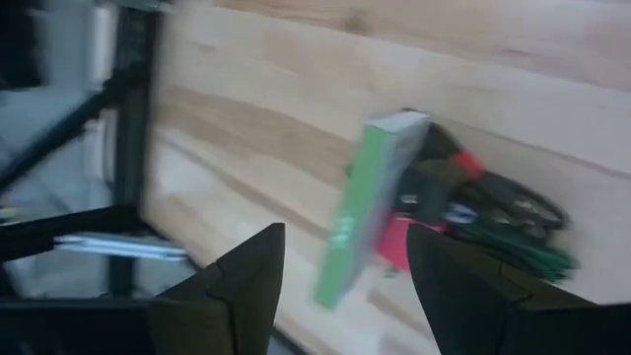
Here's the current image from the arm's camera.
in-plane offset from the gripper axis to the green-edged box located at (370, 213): right 0.7 in; down 0.8 in
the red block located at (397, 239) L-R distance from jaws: right 1.7 in
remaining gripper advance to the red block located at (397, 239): 3.6 in
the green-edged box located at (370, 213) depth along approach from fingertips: 2.3 in
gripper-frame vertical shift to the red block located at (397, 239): down 2.3 in
